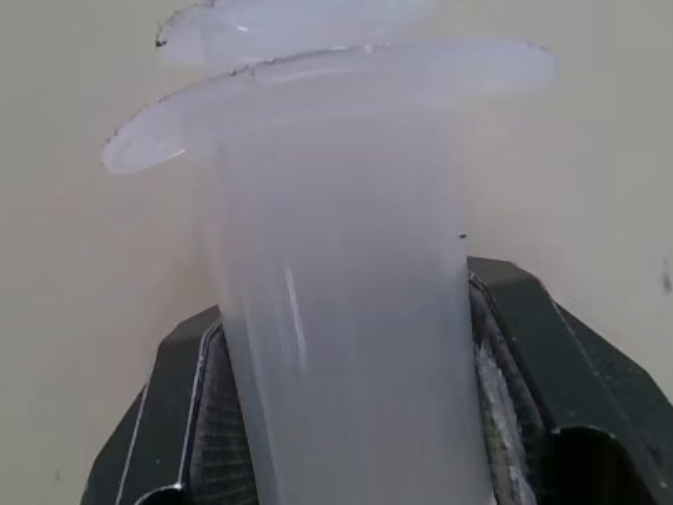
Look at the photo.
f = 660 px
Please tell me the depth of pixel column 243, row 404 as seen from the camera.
8 cm
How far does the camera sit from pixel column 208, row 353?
8 cm
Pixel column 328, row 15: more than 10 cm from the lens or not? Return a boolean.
false
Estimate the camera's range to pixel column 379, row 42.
7 cm
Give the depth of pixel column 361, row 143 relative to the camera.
7 cm
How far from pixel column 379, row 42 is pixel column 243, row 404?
5 cm
